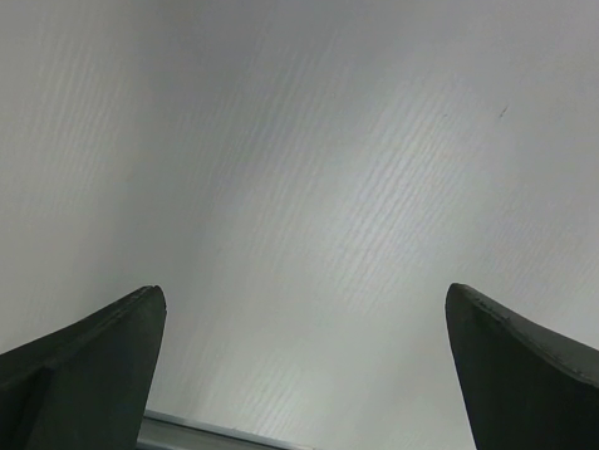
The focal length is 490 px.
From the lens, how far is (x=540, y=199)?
11.71 inches

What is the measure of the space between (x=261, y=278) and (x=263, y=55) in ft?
0.425

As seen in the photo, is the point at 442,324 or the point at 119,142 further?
the point at 442,324

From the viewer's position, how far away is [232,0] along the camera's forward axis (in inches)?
9.21

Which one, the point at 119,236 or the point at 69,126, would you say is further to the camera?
the point at 119,236

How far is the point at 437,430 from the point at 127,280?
259 mm

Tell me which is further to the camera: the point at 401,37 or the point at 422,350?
the point at 422,350

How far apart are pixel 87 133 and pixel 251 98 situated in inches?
3.42

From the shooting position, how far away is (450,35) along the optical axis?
0.251 metres

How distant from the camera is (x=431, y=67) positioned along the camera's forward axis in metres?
0.257

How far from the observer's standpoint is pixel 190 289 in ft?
0.982

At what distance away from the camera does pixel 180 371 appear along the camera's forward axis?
0.325 metres

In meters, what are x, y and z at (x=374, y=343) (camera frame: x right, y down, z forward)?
(0.051, 0.081, 0.332)

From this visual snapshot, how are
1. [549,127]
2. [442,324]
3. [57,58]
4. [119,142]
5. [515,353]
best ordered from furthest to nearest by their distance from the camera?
1. [442,324]
2. [549,127]
3. [119,142]
4. [57,58]
5. [515,353]

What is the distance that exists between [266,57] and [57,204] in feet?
0.455

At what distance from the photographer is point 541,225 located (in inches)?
12.03

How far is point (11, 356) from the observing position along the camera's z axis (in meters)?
0.091

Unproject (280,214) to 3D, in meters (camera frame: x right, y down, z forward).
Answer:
(-0.011, -0.006, 0.284)

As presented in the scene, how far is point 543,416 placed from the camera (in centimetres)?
8.7

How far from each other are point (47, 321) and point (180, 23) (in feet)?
0.636

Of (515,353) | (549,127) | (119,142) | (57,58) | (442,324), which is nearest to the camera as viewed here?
(515,353)

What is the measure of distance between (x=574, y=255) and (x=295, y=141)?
0.201 metres

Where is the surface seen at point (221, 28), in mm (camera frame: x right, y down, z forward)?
(-38, -95, 238)
